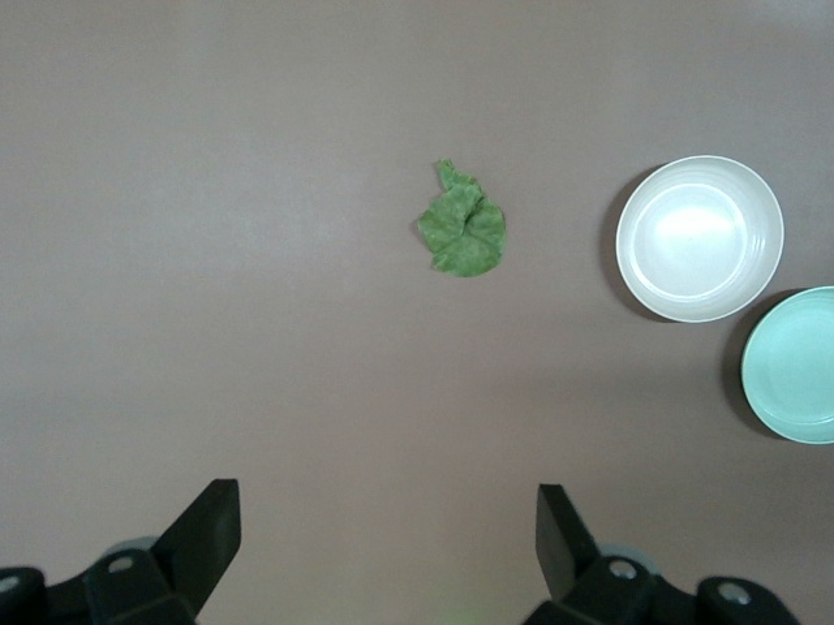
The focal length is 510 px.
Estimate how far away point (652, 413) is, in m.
0.654
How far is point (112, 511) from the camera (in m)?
0.685
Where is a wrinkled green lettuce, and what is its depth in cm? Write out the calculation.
Pixel: (461, 227)
Opposite edges: (448, 272), (478, 184)
Size in the image = sqrt((478 - 448)^2 + (272 - 184)^2) = 93 px
True size: about 11.2 cm
Distance from the camera = focal length * true size / size in the image = 510 * 11.2 / 93 = 61.4 cm
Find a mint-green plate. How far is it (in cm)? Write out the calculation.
Pixel: (789, 352)
Opposite edges: (787, 298), (787, 438)
Size in the image = 438 - 298 = 140 px
True size: about 17.7 cm
Distance from the camera = focal length * true size / size in the image = 510 * 17.7 / 140 = 64.5 cm
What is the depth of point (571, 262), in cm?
63.2
